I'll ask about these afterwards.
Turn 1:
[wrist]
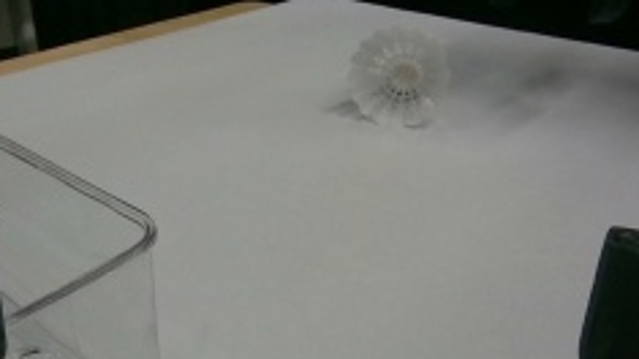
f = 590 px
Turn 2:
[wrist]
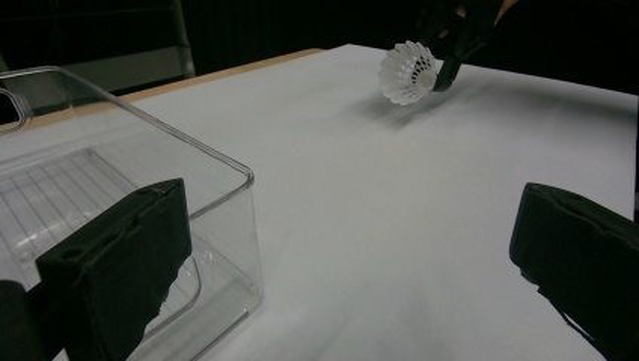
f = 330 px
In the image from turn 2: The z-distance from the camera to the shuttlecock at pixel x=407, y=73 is 37.1 centimetres.
